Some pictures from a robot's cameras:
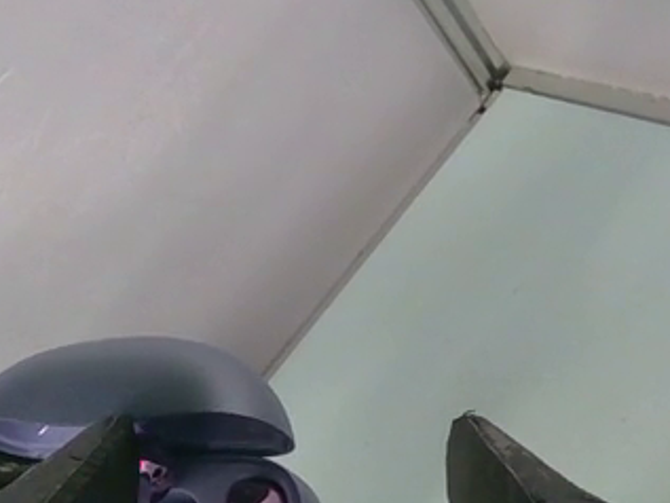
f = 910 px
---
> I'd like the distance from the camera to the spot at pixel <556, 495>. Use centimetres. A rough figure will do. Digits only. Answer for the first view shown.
11
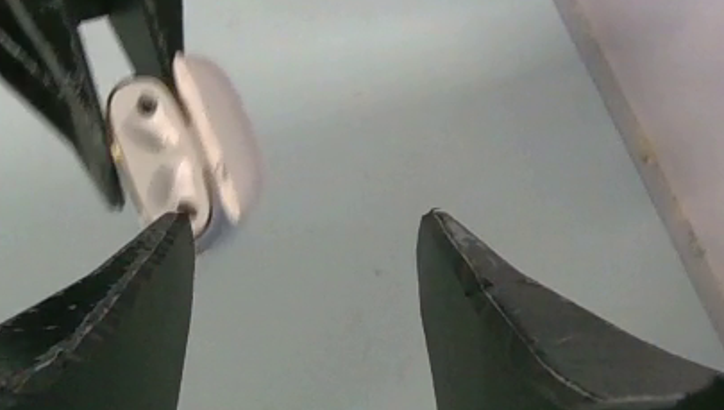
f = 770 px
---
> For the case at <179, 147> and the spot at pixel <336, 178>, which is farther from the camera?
spot at pixel <336, 178>
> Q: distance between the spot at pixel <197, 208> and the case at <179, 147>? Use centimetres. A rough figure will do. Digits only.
2
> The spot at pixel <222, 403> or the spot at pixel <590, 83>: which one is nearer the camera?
spot at pixel <222, 403>
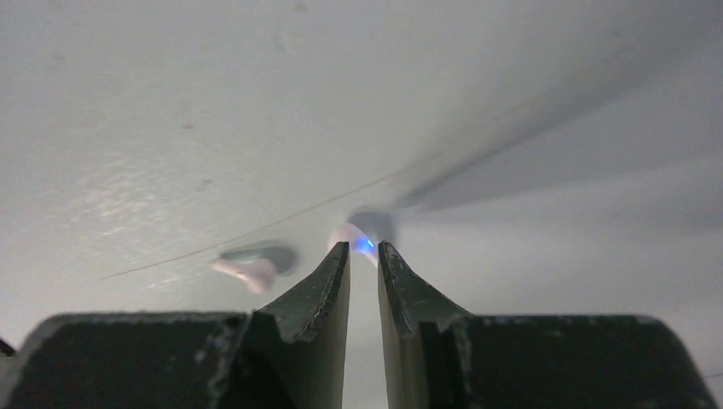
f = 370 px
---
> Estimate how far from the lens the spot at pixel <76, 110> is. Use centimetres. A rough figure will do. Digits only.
14
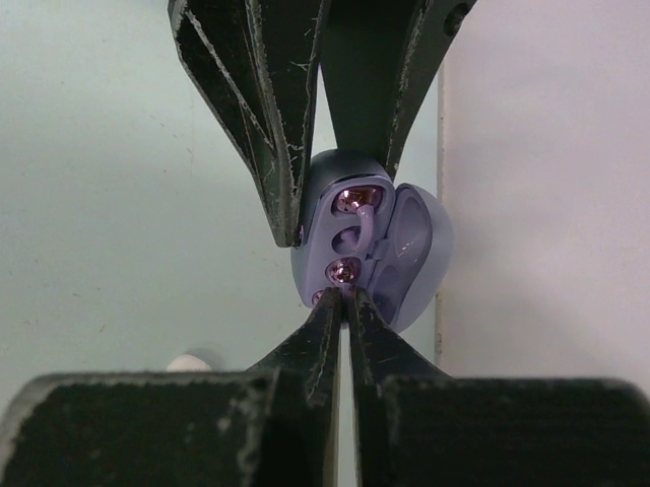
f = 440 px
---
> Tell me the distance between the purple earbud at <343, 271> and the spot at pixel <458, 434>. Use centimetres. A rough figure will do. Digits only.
11
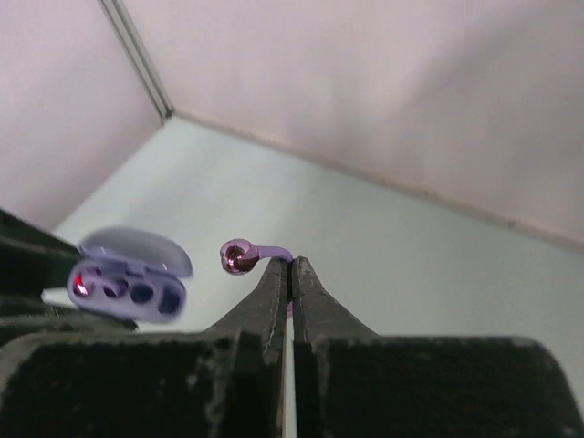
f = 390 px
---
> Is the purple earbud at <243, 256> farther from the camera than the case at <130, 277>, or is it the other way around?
case
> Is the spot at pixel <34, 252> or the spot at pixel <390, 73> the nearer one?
spot at pixel <34, 252>
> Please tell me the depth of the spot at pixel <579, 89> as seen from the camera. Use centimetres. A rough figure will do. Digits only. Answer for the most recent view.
42
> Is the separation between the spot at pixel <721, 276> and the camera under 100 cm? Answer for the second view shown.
yes
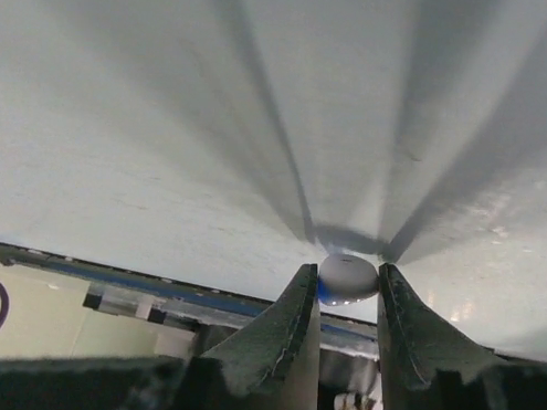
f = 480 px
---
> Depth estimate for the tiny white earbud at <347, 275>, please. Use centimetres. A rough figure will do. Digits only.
13
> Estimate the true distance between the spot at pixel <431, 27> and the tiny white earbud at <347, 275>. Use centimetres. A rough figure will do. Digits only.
9
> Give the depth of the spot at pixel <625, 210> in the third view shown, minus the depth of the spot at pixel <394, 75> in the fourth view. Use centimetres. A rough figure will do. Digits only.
3
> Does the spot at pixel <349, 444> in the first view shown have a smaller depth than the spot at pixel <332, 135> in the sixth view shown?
no
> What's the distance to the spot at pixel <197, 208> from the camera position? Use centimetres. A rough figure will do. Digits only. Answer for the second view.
23
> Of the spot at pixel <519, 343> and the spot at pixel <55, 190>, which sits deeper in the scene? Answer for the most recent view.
spot at pixel <519, 343>
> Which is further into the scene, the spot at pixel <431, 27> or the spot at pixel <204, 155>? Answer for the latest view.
spot at pixel <204, 155>
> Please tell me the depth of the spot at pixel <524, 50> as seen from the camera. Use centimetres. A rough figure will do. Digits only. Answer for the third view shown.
13
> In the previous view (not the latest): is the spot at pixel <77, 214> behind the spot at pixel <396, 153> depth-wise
yes
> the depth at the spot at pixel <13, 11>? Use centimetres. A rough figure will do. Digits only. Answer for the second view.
23
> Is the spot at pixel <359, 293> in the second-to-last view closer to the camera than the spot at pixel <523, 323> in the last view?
no
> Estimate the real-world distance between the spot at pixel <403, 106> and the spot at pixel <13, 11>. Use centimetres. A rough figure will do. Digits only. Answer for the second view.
42
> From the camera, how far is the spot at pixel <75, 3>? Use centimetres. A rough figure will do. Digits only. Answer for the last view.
6
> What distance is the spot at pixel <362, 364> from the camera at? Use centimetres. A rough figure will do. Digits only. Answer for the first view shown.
77
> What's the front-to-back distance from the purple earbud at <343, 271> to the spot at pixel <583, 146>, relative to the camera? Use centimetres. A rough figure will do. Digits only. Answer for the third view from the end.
40
